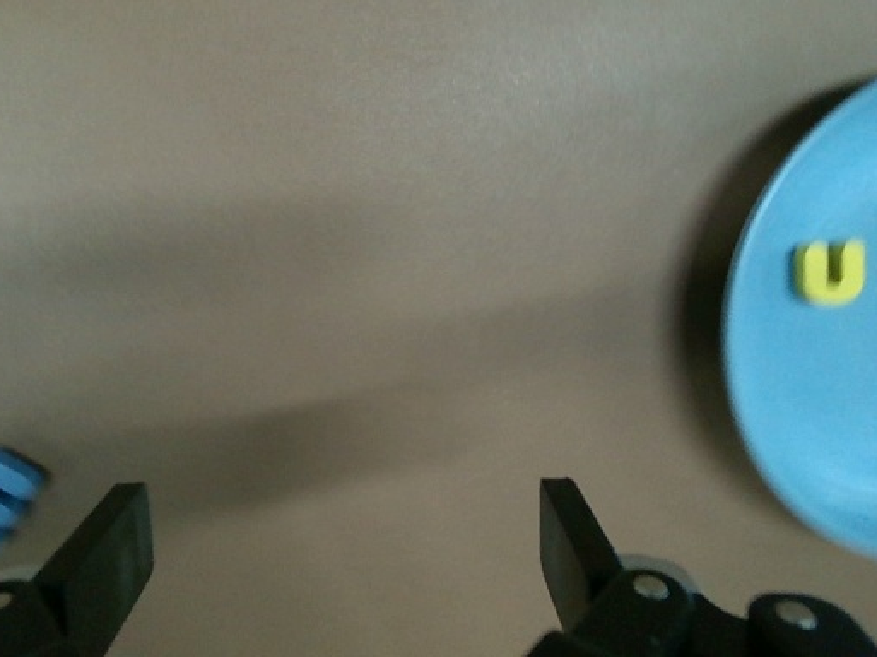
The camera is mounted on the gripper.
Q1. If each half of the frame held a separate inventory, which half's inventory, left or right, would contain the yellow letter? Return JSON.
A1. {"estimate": "right"}

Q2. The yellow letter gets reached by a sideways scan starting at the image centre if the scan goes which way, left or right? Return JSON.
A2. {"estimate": "right"}

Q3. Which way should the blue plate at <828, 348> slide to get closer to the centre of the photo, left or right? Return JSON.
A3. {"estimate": "left"}

